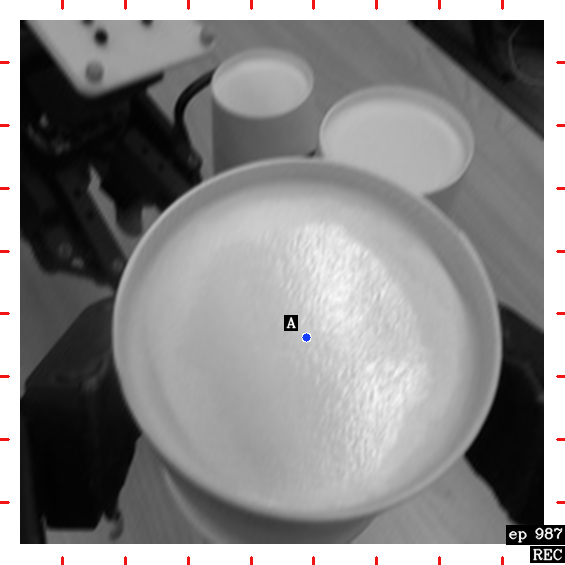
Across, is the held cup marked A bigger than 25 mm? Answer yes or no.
Yes.
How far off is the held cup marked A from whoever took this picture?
The held cup marked A appears at a camera distance of 78 mm.
